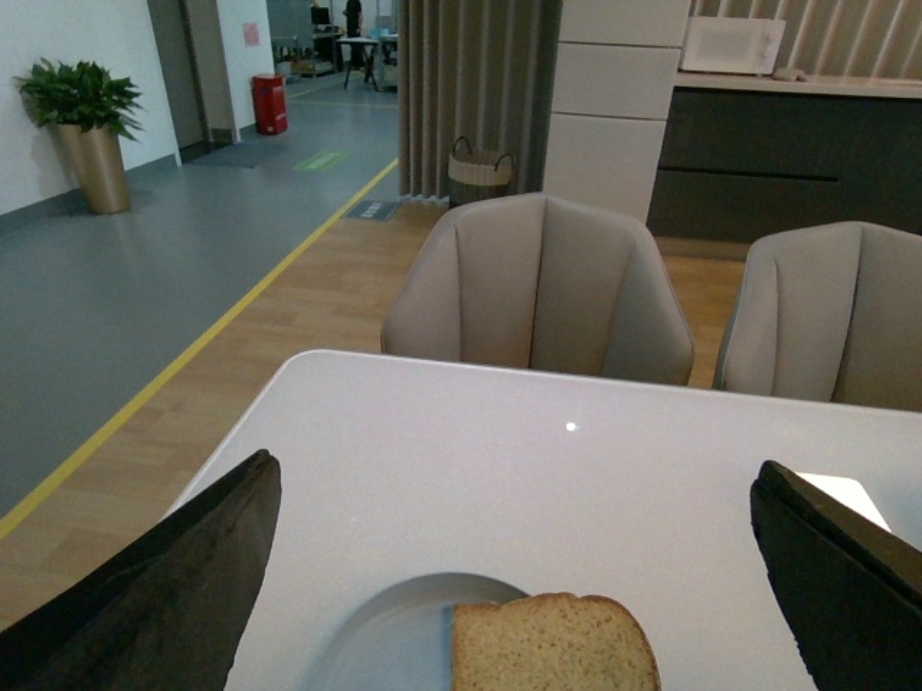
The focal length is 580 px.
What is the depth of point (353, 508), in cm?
57.7
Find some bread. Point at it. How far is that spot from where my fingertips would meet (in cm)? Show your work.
Where the fingertips would meet: at (510, 474), depth ≈ 10.2 cm
Bread: at (558, 641), depth ≈ 39.0 cm
Ahead = object depth - fingertip depth = 39.0 - 10.2 = 28.8 cm
Right of the fingertips ≈ 5.8 cm
Down from the fingertips ≈ 17.5 cm
Distance = √(ahead² + right² + down²) = √(28.8² + 5.8² + 17.5²) = 34.2 cm
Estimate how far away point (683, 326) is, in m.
0.812
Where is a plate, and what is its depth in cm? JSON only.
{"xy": [392, 647], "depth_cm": 43.4}
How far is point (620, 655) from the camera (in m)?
0.375
